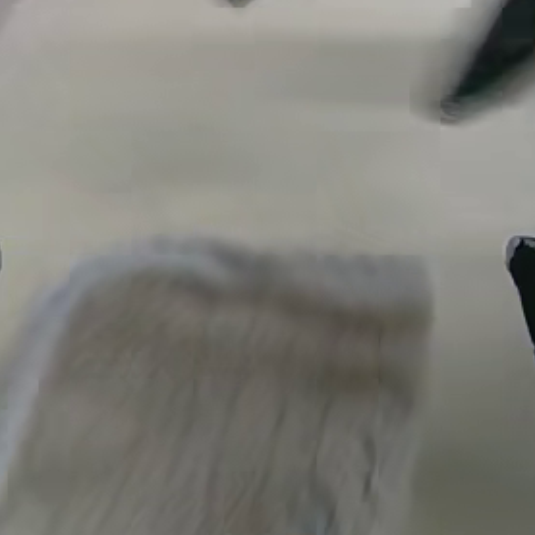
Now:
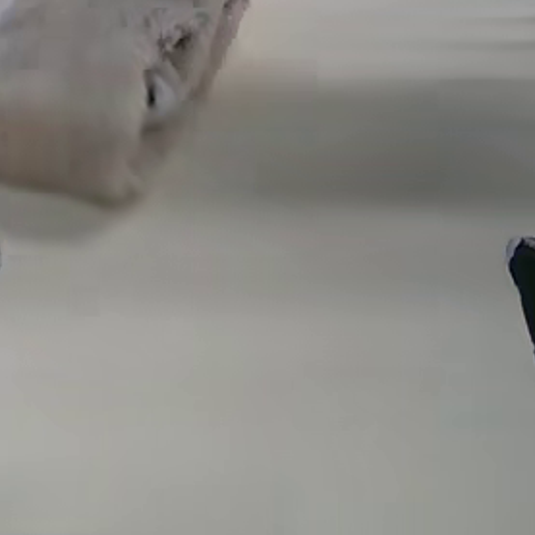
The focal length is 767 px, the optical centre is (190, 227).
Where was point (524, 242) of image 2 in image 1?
on the gripper
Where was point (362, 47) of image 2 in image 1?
[435, 209]
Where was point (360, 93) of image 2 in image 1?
[437, 275]
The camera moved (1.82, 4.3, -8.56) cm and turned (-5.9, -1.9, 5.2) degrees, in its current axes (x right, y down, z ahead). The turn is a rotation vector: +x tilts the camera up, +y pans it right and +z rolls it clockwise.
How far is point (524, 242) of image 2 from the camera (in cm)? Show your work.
Match in image 1: it moves with the camera, so can't triangulate
Depth by eye ≈ 10.0 cm
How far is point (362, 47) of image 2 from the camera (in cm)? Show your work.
Match in image 1: (435, 209)
Lens distortion: small
Without the rotation = (435, 209) rotated by (5.9, 1.9, -5.2) degrees = (459, 105)
Parallax in x = 459 − 362 = 97 px
Pixels from centre = 459 − 190 = 269 px
Depth = (focal length × move right − pixels from centre × move ahead) / parallax = (767 × 1.82 − 269 × (-8.56)) / 97 = (1395.94 − (-2302.64)) / 97 = 3698.58 / 97 = 38.1 cm
